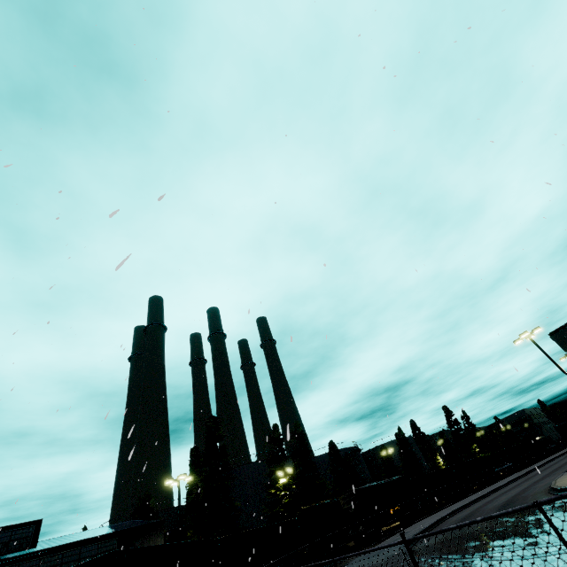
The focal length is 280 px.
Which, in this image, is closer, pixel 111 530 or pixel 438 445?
pixel 111 530

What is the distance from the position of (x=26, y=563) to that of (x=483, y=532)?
32.6 m

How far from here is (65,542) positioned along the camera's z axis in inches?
949

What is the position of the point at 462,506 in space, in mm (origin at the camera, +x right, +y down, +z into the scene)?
(20307, 25346, 32250)

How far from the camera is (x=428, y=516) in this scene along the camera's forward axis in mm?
37344

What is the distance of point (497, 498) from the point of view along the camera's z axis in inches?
1170

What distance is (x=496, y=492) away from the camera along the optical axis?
37.0 metres

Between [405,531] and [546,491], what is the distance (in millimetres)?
15097

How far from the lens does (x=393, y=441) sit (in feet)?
230

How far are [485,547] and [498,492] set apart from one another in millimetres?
32215

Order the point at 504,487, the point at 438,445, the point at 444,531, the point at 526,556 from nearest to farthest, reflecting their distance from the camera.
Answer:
the point at 444,531, the point at 526,556, the point at 504,487, the point at 438,445

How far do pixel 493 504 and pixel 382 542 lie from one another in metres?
11.4

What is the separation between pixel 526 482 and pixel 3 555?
5325 centimetres

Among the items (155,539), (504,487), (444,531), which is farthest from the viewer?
(504,487)

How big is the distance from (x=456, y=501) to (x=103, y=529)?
4763cm

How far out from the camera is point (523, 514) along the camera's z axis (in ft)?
57.3

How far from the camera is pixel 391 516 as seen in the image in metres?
33.9

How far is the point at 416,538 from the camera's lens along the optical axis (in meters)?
3.68

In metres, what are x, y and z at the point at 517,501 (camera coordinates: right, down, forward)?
(18.96, 17.67, 22.94)

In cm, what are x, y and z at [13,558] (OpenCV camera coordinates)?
(-2034, 2074, 2138)

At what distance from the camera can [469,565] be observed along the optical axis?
1042cm

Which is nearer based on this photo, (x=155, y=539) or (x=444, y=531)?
(x=444, y=531)

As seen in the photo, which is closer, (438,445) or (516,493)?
(516,493)
